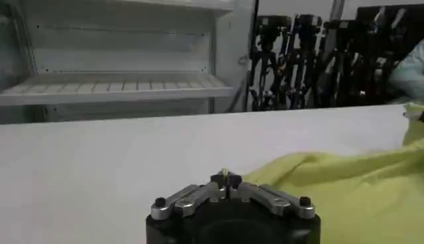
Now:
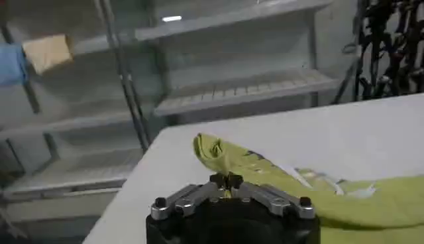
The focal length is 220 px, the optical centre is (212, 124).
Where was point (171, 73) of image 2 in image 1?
[35, 50]
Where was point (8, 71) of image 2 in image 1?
out of view
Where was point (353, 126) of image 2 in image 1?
[235, 141]
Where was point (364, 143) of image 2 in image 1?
[242, 163]
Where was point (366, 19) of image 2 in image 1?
[258, 36]
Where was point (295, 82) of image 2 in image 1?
[191, 85]
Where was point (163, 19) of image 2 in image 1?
out of view
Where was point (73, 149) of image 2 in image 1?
out of view
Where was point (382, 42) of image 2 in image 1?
[269, 59]
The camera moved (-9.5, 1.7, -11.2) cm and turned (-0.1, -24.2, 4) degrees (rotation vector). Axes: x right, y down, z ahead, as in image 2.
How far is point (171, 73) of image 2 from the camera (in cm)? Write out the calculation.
Match in image 1: (35, 50)
Lens distortion: small
Corrected for the turn = (35, 50) rotated by (0.1, 24.2, -4) degrees = (151, 71)
Disparity in x = 151 - 171 = -20 px
Pixels from centre = 151 - 212 = -61 px
Depth = (focal length × move right - pixels from centre × move ahead) / disparity = (220 × (-9.5) - (-61) × (-11.2)) / (-20) = (-2090 - 683.2) / (-20) = -2773.2 / (-20) = 138.7 cm
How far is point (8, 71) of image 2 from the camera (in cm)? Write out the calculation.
Match in image 1: out of view, so can't triangulate
Depth by eye ≈ 103.5 cm
